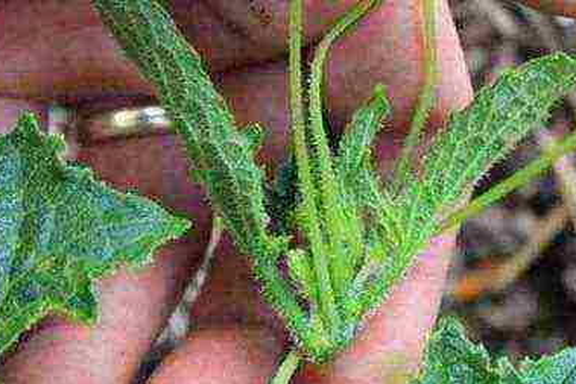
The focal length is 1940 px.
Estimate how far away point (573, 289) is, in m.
0.47
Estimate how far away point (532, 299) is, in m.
0.47
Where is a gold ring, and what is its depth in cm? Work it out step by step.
Position in the image: (125, 123)
Opposite edges: (79, 128), (167, 119)
Size in the image = √((167 - 79)² + (128 - 119)²) = 88 px
Actual size ≈ 1.7 cm
Distance = focal length · actual size / size in the image = 1940 · 1.7 / 88 = 37.5 cm
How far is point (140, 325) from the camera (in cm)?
35.5
